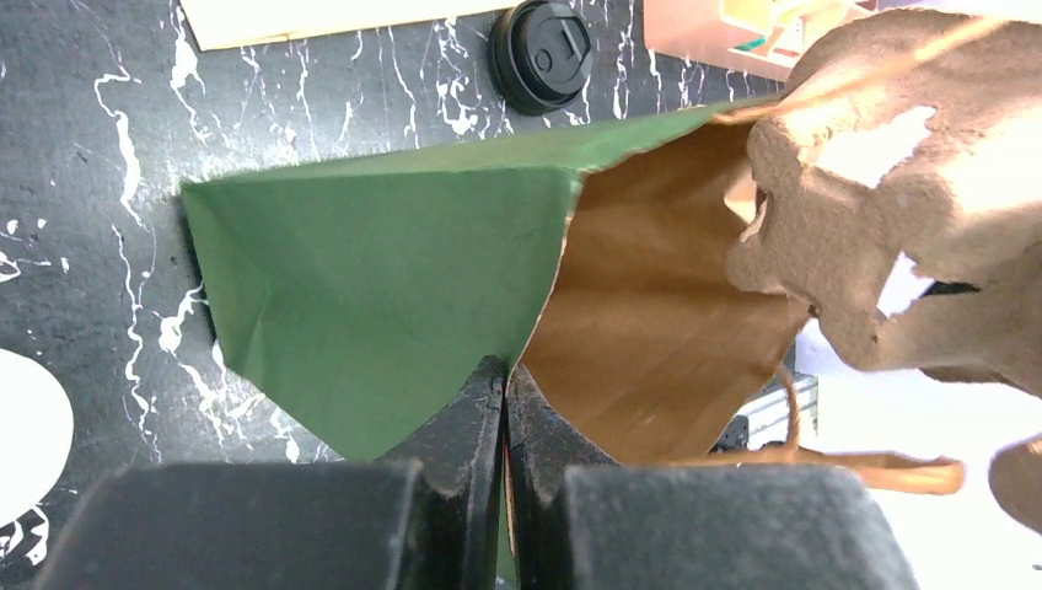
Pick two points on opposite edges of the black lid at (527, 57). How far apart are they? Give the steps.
True span ≈ 8.7 cm
Edges: (489, 57), (591, 57)
Span in the image = 591 - 489 = 102 px
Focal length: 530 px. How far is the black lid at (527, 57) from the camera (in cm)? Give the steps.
Depth = focal length · true span / span in the image = 530 · 8.7 / 102 = 45.2 cm
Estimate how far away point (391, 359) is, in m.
0.185
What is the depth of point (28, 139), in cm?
27.7
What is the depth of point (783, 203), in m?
0.156
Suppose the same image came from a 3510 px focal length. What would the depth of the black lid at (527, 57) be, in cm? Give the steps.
Depth = focal length · true span / span in the image = 3510 · 8.7 / 102 = 299.4 cm
